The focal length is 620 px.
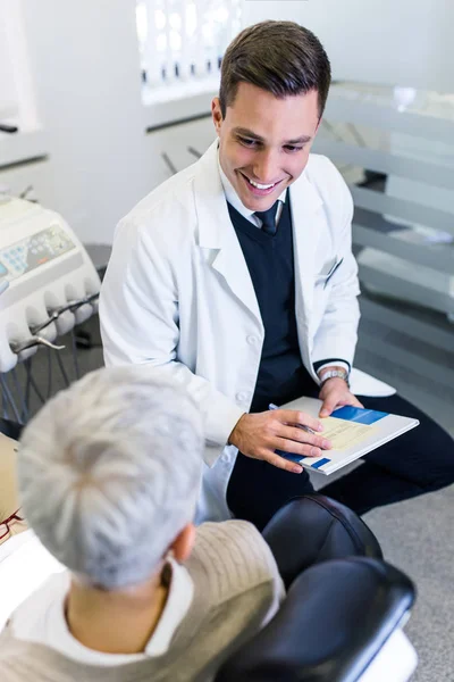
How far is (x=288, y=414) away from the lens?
123 centimetres

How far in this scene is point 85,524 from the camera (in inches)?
19.5

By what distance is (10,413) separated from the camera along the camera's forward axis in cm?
207

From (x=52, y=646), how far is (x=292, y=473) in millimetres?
837

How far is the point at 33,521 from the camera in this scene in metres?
0.52

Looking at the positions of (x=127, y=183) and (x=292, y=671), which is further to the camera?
(x=127, y=183)

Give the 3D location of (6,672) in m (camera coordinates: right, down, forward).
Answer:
(-0.20, 0.30, 0.57)

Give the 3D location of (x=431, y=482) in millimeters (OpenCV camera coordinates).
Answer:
(477, 329, 1453)

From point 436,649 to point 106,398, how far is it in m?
1.29

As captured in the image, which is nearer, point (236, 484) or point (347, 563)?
point (347, 563)

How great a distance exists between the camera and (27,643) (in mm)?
591

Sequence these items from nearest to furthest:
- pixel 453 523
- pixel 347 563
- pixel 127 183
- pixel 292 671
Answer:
pixel 292 671
pixel 347 563
pixel 453 523
pixel 127 183

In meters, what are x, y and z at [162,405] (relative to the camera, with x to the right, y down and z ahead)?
(-0.06, 0.06, 0.54)

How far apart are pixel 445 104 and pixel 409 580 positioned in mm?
1377

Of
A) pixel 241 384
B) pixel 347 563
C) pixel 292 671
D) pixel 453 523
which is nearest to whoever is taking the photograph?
pixel 292 671

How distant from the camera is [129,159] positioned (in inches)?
101

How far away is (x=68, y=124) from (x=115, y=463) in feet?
6.71

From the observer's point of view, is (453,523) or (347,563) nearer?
(347,563)

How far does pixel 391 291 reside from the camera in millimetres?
2068

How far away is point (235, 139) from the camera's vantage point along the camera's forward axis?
1157 mm

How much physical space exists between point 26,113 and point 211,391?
1459mm

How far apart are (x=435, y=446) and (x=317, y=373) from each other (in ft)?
1.05

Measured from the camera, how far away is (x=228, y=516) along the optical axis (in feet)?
4.70
